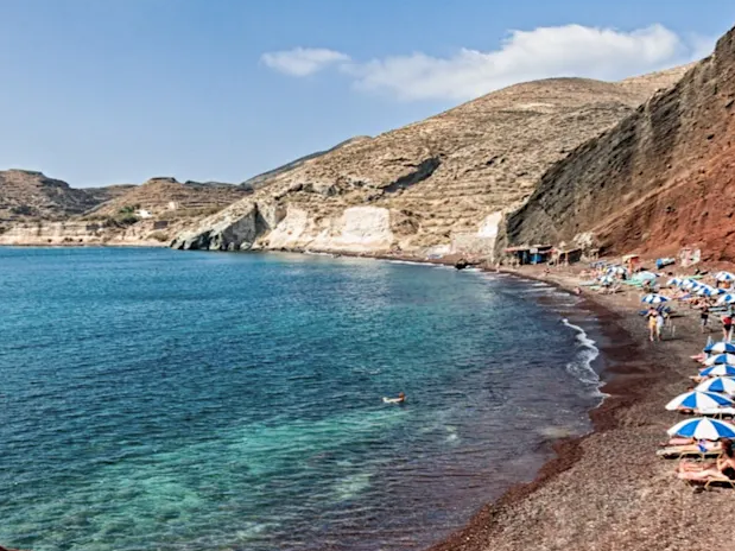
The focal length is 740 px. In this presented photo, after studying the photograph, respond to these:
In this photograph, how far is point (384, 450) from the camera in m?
25.0

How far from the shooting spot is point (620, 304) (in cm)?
6026

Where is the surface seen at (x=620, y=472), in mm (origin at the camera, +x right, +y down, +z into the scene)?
(7334, 5763, 21893)

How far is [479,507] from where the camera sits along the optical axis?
2001cm

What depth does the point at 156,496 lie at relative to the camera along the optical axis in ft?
67.4

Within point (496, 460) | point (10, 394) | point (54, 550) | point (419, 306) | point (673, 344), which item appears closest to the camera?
point (54, 550)

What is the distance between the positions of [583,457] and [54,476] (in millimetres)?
16568

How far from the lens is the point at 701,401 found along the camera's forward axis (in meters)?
22.9

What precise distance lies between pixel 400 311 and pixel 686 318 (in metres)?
21.4

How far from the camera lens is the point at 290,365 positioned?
131 ft

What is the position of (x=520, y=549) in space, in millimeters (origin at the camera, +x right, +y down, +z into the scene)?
(3470, 6266, 16908)

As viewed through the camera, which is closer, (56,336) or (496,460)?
(496,460)

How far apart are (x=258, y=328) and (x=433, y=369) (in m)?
18.6

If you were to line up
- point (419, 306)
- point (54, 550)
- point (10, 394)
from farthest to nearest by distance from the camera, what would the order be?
point (419, 306) > point (10, 394) > point (54, 550)

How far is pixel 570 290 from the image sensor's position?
7280 cm

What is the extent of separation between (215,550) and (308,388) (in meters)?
17.1

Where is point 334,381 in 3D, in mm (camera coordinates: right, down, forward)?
(-1656, 5194, 35642)

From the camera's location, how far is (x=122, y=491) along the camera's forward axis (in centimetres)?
2099

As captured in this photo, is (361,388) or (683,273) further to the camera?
(683,273)

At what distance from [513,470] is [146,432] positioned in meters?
13.4

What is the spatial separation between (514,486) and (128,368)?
79.9 feet

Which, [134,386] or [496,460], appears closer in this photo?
[496,460]

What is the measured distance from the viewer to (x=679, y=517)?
18059mm
